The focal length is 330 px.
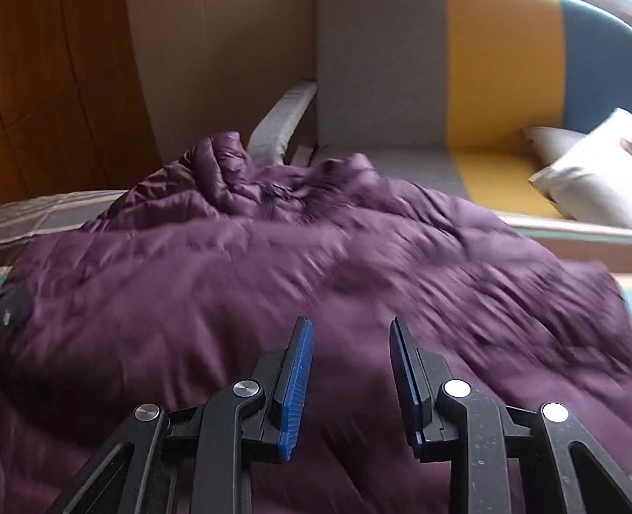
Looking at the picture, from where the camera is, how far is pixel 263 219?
24.6 centimetres

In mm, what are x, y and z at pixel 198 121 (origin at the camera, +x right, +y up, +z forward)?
(-543, 598, 1341)

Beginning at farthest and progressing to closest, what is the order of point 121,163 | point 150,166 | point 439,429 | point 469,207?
point 150,166 > point 121,163 > point 469,207 > point 439,429

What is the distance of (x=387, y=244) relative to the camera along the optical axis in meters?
0.22

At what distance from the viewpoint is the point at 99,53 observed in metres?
0.94

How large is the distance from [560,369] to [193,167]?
0.999ft

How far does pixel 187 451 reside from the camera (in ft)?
0.21

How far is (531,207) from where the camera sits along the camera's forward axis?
1.878ft

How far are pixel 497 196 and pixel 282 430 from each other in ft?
2.30

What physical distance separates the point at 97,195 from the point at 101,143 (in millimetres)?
1002

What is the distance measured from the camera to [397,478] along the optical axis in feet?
0.36

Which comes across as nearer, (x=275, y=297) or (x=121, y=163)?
(x=275, y=297)

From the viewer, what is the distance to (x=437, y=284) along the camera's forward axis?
19.1cm

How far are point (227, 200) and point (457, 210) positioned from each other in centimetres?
17.9

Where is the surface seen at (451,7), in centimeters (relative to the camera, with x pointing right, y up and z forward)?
(33.6, 65.9, 63.4)

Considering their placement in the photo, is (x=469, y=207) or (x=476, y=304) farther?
(x=469, y=207)

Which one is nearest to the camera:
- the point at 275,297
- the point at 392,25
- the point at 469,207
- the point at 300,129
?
the point at 275,297

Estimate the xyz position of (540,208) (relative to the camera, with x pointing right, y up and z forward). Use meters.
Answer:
(0.462, 0.099, 0.565)

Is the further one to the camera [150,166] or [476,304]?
[150,166]

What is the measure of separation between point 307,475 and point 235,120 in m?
1.40

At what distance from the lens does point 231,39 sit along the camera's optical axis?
1066 millimetres

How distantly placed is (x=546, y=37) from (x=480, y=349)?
0.97 metres

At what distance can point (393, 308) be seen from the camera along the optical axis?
0.572 feet
